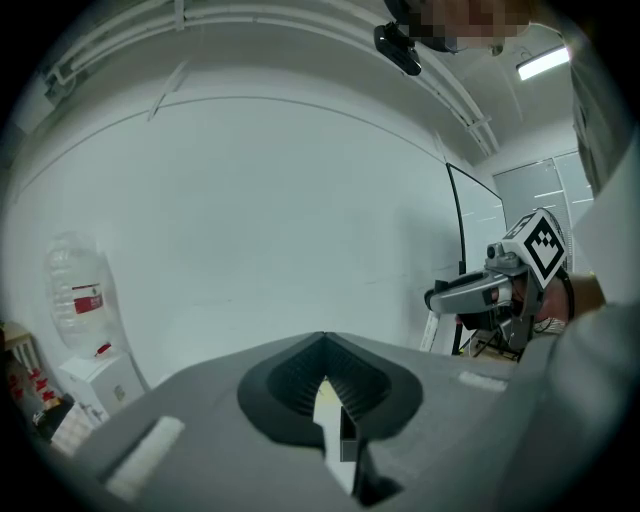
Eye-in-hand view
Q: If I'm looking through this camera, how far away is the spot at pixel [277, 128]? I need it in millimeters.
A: Its depth is about 602 millimeters.
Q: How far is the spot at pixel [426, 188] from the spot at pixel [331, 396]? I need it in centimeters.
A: About 135.8 centimeters apart.
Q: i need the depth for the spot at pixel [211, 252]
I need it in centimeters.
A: That's 50.9 centimeters.
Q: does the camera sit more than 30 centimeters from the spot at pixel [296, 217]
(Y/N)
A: Y
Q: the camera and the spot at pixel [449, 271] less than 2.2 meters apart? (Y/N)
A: Y
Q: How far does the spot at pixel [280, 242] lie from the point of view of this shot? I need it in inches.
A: About 23.9 inches from the camera.
